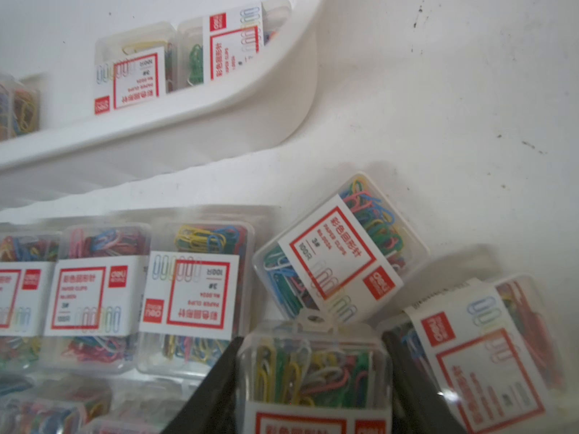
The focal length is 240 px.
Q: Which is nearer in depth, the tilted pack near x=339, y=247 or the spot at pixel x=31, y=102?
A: The tilted pack near x=339, y=247 is in front.
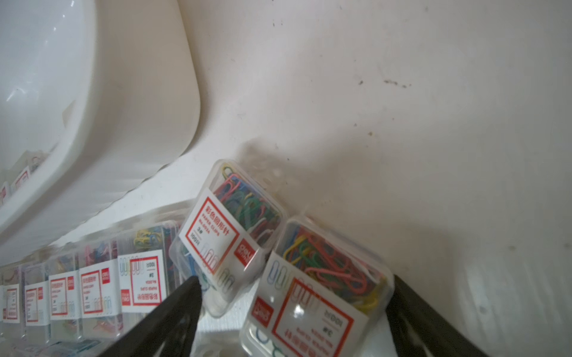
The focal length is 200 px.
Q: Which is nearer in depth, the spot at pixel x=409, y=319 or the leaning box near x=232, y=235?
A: The spot at pixel x=409, y=319 is in front.
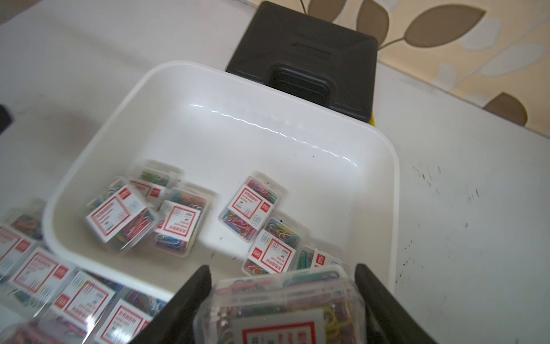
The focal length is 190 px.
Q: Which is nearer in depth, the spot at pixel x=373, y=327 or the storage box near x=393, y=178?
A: The spot at pixel x=373, y=327 is in front.
